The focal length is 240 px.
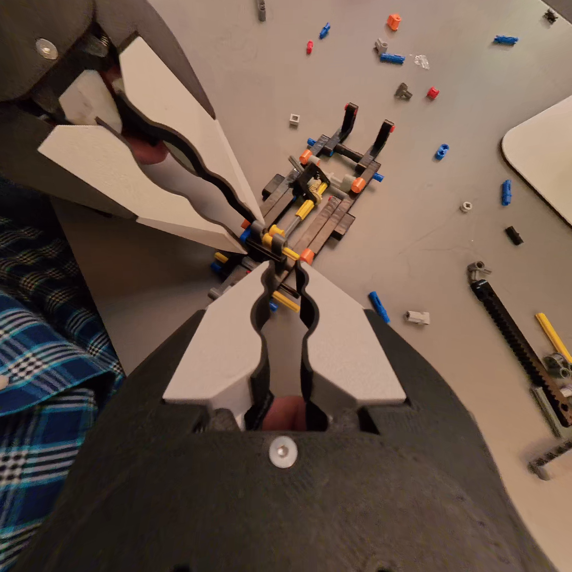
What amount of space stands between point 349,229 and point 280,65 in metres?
0.186

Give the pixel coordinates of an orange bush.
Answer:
[307,255]

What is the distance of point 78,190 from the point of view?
0.345 feet

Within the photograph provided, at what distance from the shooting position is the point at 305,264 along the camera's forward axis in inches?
4.95

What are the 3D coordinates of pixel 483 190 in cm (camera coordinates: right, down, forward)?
(17.1, -8.3, 20.8)

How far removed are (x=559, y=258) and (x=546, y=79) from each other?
0.687 feet

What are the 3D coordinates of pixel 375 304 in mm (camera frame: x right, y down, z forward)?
(64, 13, 171)

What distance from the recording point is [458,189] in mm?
207

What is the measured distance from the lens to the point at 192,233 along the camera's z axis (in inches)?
5.32

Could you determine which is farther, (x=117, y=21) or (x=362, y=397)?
(x=117, y=21)

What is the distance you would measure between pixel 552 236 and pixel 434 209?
100 millimetres

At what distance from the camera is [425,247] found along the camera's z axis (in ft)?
0.625

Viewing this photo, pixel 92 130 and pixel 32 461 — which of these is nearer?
pixel 32 461

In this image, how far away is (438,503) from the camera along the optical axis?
0.140 ft

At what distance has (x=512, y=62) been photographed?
0.843ft

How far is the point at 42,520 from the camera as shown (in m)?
0.078

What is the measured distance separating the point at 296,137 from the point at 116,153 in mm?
153

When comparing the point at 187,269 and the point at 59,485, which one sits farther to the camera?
the point at 187,269
